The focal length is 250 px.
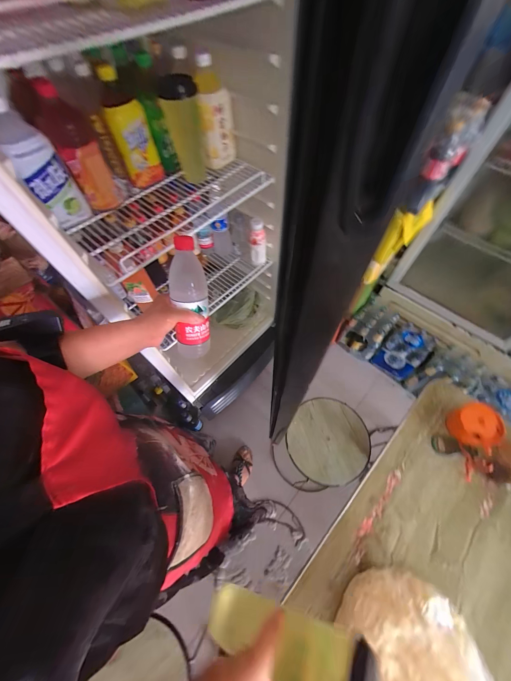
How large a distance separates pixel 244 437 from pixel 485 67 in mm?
1524

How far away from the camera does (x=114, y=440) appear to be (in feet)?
0.85

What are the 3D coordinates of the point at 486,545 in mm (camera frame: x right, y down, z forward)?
(454, 402, 489)

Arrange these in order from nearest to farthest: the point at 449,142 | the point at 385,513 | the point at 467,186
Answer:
the point at 385,513
the point at 449,142
the point at 467,186

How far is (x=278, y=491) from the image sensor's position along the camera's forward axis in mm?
1210

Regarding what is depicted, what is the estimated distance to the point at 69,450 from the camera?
0.688 ft

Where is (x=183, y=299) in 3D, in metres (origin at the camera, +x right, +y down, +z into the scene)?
(-0.128, -0.073, 0.442)

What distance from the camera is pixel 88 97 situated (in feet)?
1.81

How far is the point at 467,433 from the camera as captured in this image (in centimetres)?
55.0

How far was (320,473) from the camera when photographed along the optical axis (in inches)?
32.76

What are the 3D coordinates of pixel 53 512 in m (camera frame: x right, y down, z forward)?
(-0.139, 0.119, 0.172)

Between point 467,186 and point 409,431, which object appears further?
point 467,186

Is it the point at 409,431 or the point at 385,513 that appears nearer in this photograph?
the point at 385,513

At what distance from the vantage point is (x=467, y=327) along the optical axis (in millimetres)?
1199

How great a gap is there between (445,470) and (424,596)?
0.764ft

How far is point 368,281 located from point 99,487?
1242mm

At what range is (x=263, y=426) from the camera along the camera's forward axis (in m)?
1.32

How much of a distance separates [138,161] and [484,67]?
90.5 cm

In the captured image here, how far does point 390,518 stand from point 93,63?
43.99 inches

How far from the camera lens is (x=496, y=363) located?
1.21 m

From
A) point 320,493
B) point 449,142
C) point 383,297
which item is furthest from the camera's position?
point 383,297

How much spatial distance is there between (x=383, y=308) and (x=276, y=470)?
1044mm
